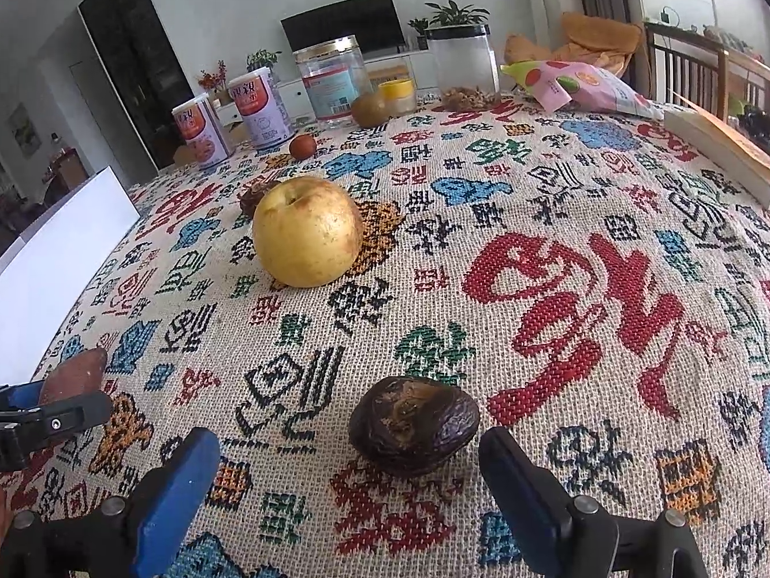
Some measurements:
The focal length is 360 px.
Compared to 10 centimeters, is the yellow apple wider?
=> Nope.
Which of these two is further from the camera: the yellow apple, the dark wrinkled fruit @ (406, 425)?
=> The yellow apple.
I need the actual distance from the dark wrinkled fruit @ (406, 425) to the yellow apple @ (307, 229), not the on-screen one. I need it in cm.
=> 11.0 centimeters.
Jaw opening for the dark wrinkled fruit @ (406, 425) in cm?
=> 3.5 centimeters.
